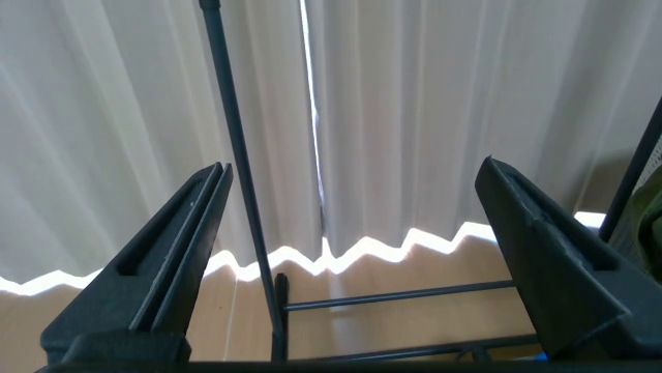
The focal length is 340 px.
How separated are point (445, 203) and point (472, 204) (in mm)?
89

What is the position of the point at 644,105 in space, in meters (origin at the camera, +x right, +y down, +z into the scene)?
(0.817, -0.201, 0.856)

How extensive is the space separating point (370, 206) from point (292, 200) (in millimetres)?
227

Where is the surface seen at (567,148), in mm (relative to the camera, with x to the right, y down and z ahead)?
(664, -98, 920)

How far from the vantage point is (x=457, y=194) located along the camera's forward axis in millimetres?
954

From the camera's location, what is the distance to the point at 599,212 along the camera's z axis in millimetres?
1057

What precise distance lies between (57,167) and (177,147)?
1.013 feet

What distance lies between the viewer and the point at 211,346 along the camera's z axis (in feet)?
2.788

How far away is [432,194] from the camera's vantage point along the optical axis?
0.965 metres

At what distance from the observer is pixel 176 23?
0.682 meters

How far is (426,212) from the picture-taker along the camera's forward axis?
1003 millimetres

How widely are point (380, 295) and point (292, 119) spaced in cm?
51.7

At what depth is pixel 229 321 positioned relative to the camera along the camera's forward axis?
0.907m

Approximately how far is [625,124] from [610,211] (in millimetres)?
345

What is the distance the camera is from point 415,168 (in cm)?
90.8

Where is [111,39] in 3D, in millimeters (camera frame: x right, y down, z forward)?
(-443, -297, 691)

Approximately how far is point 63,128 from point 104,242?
35.6 cm

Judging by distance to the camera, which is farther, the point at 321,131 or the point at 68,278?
the point at 68,278

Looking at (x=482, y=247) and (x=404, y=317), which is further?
(x=482, y=247)

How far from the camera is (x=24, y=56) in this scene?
27.46 inches

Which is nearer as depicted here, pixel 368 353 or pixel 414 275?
pixel 368 353
